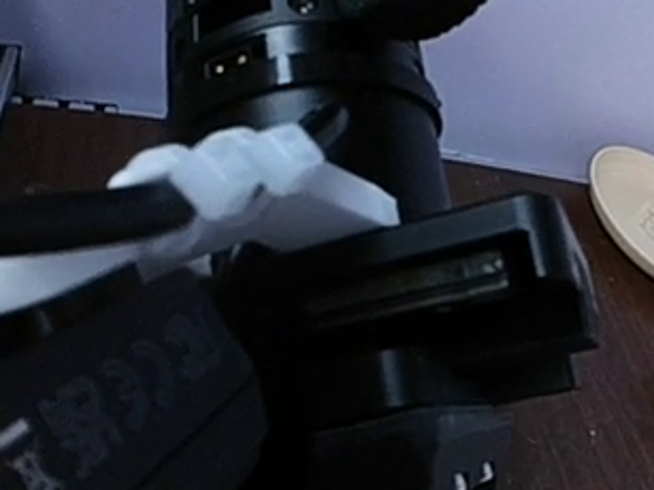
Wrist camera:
Tell me the distance between the camera and pixel (222, 126). (in centimeters) Leave out the unit.

12.8

Estimate how far from the lens pixel (103, 37) is. (in centimeters) Leave out the unit.

54.6

Quick one: depth of pixel (354, 237)? (in centimeters) Leave out the unit.

10.9

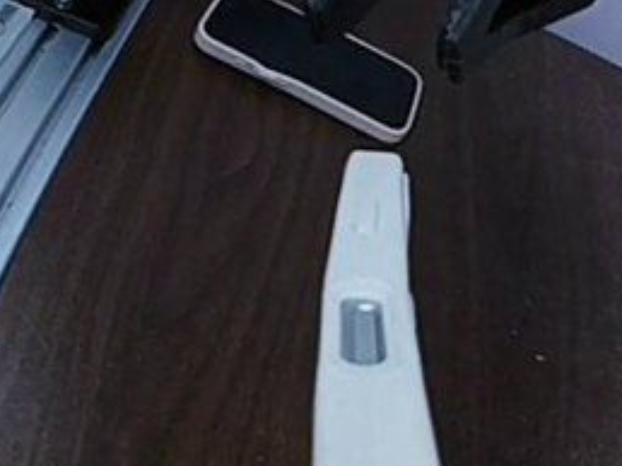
Tell me the distance between the camera and pixel (493, 336). (in centimeters) Leave out the unit.

45.1

Estimate how far from the lens pixel (198, 387) is. (in centimeters) Leave out the unit.

36.8

Quick one: depth of pixel (377, 329)? (in centimeters) Leave out the unit.

9.7

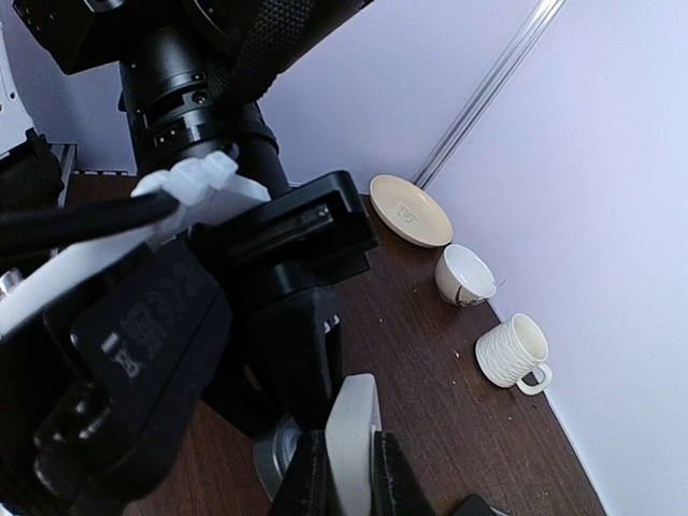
Tell me the distance between the camera and pixel (578, 24). (in centimeters) Leave out the unit.

52.0

Estimate how far from the lens pixel (576, 433) is. (in centimeters) Leave out the unit.

54.0

Quick one: depth of pixel (509, 291)? (in centimeters) Leave out the unit.

68.5

